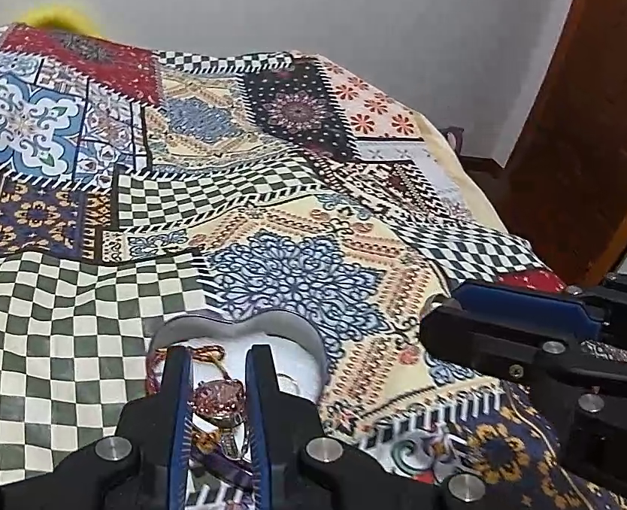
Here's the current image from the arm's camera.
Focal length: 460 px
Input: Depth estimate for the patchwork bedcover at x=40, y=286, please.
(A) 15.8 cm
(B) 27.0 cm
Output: B
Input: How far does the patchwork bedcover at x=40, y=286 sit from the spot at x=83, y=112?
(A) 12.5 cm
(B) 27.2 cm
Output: B
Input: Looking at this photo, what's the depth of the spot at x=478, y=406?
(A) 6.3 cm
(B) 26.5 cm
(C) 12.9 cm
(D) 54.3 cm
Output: B
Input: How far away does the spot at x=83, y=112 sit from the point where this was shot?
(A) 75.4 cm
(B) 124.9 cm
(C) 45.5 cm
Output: C
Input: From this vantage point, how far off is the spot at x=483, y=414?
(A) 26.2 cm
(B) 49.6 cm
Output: A
